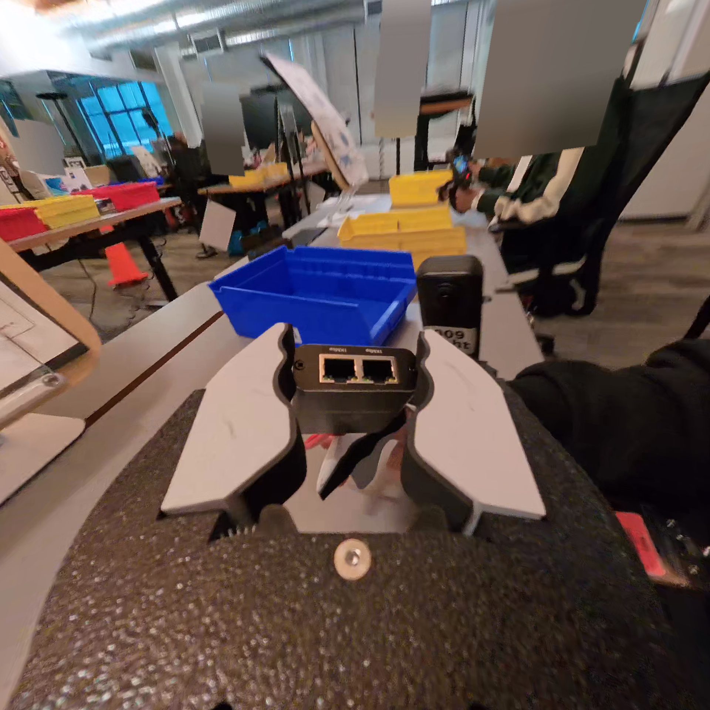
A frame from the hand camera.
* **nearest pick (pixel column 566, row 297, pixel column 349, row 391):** Pixel column 349, row 391
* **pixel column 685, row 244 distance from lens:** 257 centimetres
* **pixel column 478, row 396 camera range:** 9 centimetres
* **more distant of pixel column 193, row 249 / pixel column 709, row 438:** Pixel column 193, row 249
